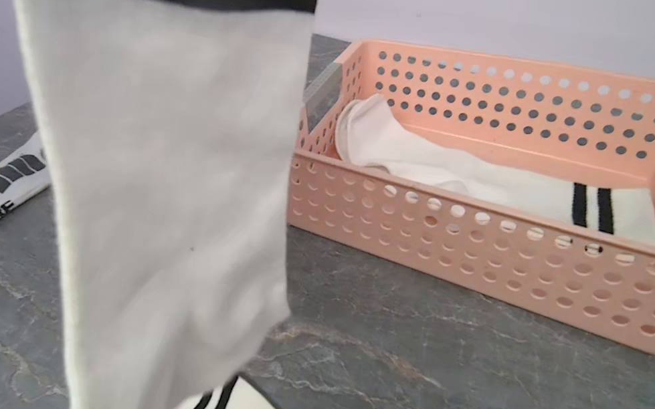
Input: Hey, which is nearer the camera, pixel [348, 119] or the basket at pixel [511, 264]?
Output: The basket at pixel [511, 264] sits closer.
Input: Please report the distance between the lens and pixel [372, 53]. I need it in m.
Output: The camera is 0.482 m from pixel [372, 53].
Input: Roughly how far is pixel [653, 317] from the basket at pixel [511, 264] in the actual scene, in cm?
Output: They're about 7.8 cm apart.
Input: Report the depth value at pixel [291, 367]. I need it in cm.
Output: The depth is 29.9 cm.
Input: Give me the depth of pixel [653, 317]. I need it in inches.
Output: Depth: 11.9 in.
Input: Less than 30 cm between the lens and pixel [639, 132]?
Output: nope
